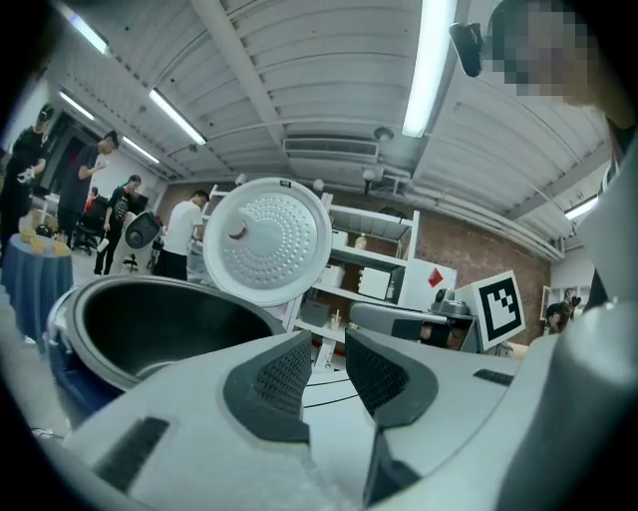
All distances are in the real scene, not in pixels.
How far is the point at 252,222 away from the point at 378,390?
0.321 meters

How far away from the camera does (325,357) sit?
4.315 ft

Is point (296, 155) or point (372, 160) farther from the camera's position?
point (296, 155)

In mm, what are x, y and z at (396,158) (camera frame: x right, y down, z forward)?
(968, -1331, 1736)

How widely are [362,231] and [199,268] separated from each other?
228.8 cm

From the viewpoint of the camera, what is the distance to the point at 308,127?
164.5cm

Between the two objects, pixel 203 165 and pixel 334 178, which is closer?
pixel 334 178

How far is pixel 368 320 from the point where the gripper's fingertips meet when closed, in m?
0.055

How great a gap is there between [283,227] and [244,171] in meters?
3.756

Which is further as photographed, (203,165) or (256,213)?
(203,165)

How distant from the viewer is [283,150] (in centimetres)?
183.4

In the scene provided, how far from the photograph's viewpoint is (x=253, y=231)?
28.6 cm

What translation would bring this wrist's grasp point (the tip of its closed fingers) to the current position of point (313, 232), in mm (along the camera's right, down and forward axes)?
(-31, -100, 182)

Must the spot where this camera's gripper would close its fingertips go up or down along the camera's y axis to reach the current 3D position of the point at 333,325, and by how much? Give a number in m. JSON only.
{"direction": "down", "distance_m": 0.638}

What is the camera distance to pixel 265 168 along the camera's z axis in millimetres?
2747

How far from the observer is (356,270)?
6.529ft

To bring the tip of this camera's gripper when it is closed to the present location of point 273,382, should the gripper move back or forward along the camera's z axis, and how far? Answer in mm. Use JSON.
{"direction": "back", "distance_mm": 45}

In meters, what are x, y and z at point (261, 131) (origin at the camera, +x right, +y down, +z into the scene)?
(-0.965, -1.892, 1.805)

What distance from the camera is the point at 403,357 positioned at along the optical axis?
0.066 m

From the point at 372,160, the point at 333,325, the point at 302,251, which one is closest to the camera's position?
the point at 302,251

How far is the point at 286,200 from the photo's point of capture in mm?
301

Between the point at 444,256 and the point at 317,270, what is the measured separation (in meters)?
2.343

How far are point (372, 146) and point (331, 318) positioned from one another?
1.966 metres

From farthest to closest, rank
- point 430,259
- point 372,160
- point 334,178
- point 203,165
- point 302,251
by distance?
point 203,165 → point 334,178 → point 430,259 → point 372,160 → point 302,251

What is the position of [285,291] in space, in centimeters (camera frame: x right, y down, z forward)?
(-7.1, 6.5, 26.0)

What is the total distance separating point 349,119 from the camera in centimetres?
123.4

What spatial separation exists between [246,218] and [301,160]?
6.756ft
